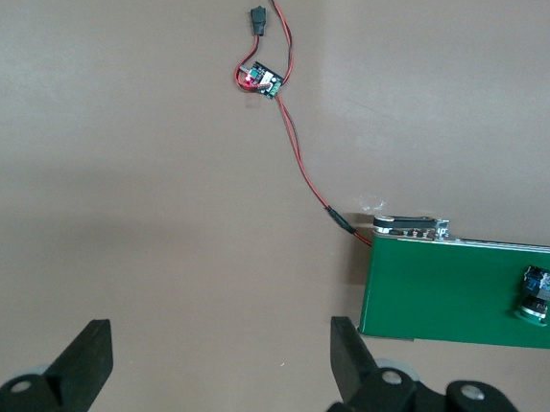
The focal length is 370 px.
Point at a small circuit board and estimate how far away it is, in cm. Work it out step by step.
Position in the image: (259, 76)
Edge pixels: (247, 70), (278, 89)
Size in pixels = sqrt((278 - 247)**2 + (89 - 70)**2) = 36 px
Actual size ~ 5.4 cm
Depth = focal length * actual size / size in pixels = 370 * 5.4 / 36 = 55.5 cm
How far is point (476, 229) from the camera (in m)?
0.596
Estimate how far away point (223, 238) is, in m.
0.586
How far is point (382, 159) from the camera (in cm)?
57.4
